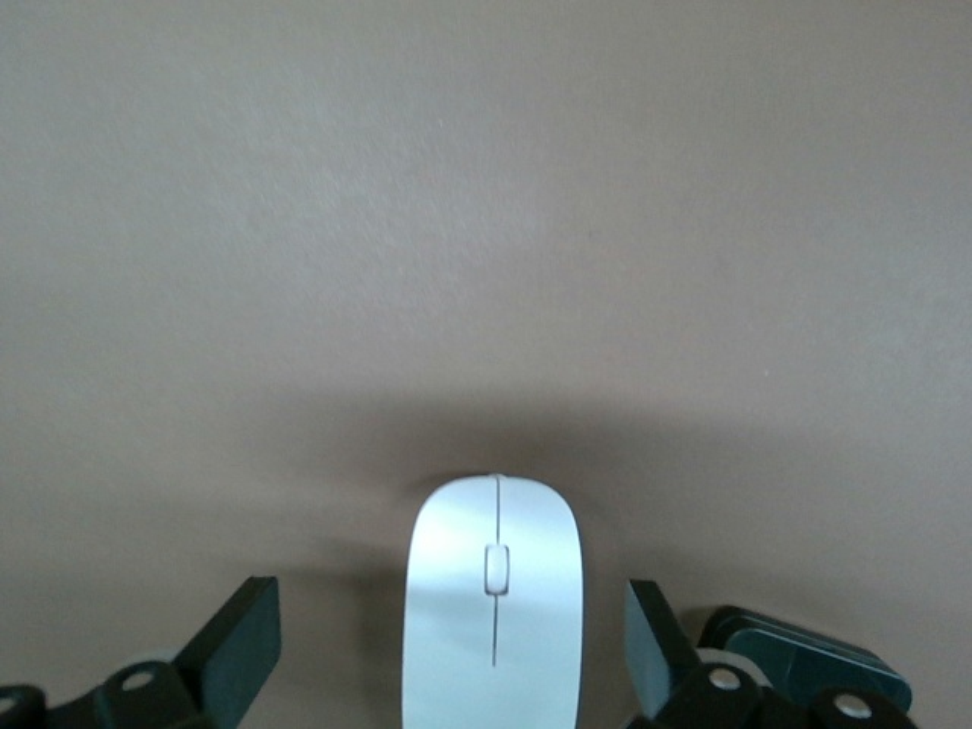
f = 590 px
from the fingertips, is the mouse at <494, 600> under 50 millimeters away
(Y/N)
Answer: Y
